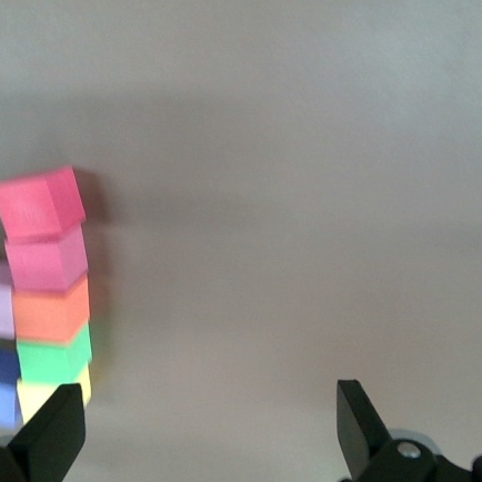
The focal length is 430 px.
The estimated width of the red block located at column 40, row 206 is 0.080m.
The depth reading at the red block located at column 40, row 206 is 0.425m.
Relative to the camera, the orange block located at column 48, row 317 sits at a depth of 0.472m.
